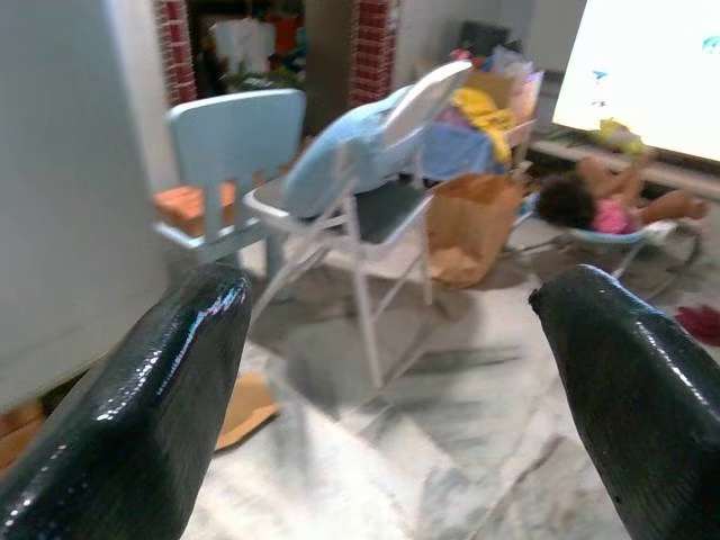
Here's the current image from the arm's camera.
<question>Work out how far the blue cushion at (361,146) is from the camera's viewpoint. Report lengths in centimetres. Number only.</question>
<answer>83.3</answer>
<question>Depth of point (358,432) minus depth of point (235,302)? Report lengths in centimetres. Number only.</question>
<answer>95.3</answer>
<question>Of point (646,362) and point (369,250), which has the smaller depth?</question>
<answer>point (646,362)</answer>
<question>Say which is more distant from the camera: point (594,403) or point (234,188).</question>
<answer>point (234,188)</answer>
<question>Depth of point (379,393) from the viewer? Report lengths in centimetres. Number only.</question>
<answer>113.9</answer>
